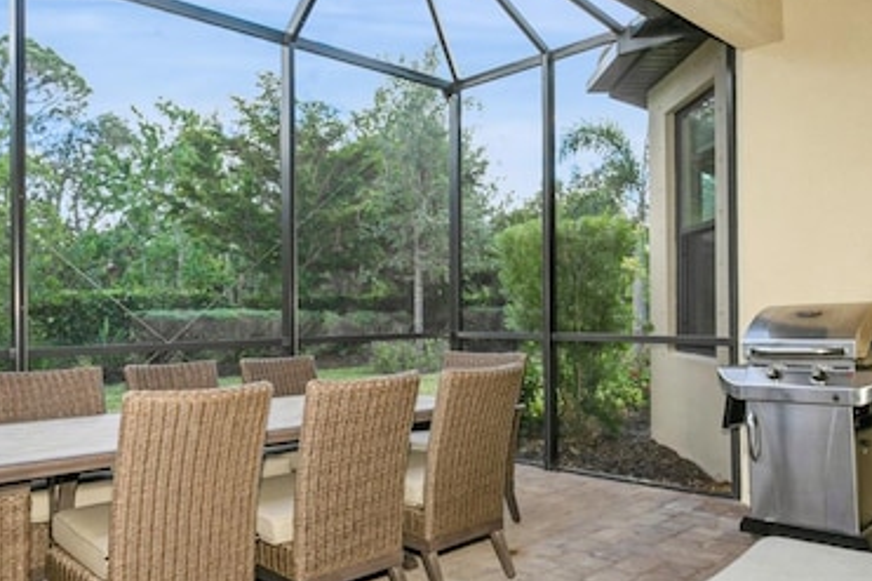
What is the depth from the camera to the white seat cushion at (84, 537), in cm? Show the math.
Edge pixels: (103, 503), (103, 580)
Physical size parallel to the image plane ≈ 25.7 cm
Size in the image = 580 - 503 = 77 px
Focal length ≈ 740 px
Depth = focal length · physical size / size in the image = 740 · 25.7 / 77 = 247.0 cm
